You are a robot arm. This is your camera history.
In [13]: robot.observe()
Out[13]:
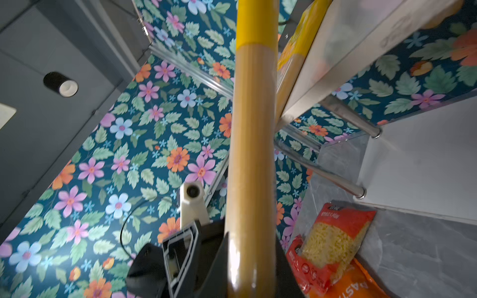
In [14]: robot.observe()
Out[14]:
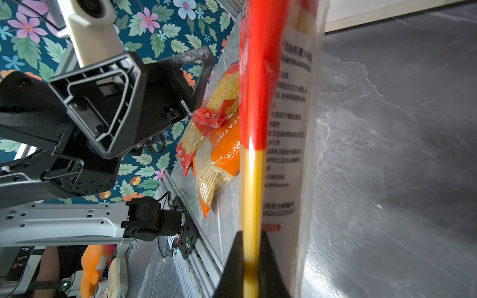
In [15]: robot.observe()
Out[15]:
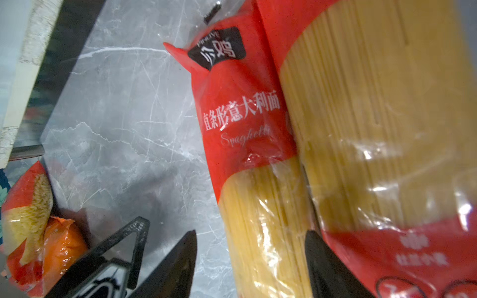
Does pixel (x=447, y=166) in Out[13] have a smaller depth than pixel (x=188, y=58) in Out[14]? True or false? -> false
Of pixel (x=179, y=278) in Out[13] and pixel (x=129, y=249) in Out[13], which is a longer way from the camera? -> pixel (x=129, y=249) in Out[13]
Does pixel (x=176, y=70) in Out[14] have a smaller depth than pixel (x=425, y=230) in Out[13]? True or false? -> true
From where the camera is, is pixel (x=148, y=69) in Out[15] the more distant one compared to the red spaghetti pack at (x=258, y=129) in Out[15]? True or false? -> true
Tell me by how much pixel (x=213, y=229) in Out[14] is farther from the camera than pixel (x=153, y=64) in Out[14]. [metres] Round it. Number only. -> 0.21
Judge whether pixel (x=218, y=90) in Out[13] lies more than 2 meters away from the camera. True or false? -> false
